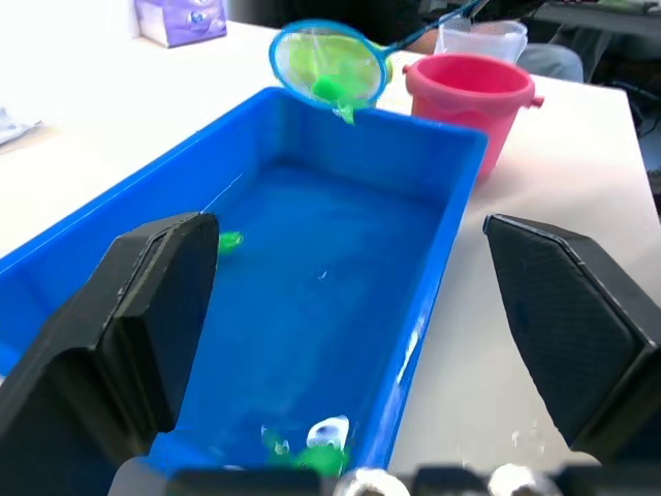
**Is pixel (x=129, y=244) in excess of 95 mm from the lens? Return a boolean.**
False

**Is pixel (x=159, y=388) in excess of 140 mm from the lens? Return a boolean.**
False

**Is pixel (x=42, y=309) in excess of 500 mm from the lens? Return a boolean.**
False

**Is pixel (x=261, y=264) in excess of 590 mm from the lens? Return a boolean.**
False

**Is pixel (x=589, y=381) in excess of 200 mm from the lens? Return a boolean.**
False

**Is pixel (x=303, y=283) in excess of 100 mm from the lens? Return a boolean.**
True

